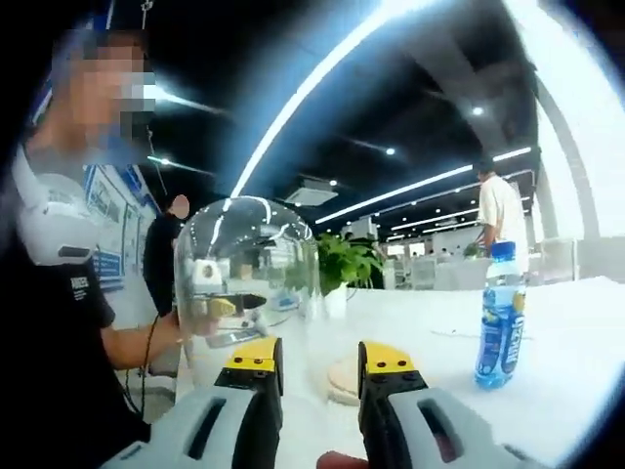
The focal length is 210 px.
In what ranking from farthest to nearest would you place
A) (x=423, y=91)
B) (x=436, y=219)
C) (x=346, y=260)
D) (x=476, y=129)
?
1. (x=436, y=219)
2. (x=476, y=129)
3. (x=423, y=91)
4. (x=346, y=260)

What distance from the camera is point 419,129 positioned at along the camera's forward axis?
259.4cm

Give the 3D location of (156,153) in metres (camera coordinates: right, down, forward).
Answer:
(-2.871, -1.508, 2.514)

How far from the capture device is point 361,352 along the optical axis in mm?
90

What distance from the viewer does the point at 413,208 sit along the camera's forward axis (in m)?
5.26

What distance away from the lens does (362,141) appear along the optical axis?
297.9 centimetres

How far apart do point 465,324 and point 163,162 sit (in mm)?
4301

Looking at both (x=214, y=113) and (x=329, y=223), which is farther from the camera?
(x=329, y=223)

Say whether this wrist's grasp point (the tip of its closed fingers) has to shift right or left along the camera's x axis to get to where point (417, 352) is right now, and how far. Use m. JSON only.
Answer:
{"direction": "right", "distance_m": 0.188}

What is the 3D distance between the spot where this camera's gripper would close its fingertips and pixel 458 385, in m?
0.26

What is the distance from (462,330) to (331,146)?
3237mm

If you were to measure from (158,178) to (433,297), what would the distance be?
477.4 centimetres

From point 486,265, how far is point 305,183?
377.3cm

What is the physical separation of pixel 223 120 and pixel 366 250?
2.70 m

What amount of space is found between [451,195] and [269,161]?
174.17 inches

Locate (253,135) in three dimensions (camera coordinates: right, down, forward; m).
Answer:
(-0.992, -1.538, 2.635)

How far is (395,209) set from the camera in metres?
5.38

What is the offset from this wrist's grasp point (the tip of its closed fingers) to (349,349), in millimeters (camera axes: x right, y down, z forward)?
(53, 196, 298)

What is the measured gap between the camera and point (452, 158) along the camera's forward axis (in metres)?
3.13

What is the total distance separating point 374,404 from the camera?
53 mm

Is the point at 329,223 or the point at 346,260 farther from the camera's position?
the point at 329,223

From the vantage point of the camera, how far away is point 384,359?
0.08 meters

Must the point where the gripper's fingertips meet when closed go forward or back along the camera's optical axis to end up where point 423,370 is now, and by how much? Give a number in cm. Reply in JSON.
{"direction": "forward", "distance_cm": 14.3}

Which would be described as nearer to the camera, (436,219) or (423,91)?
(423,91)

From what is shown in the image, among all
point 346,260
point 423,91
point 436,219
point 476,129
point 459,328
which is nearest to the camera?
point 459,328

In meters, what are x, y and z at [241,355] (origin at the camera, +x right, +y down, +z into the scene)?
(-0.038, 0.055, 0.082)

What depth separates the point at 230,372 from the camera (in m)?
0.07
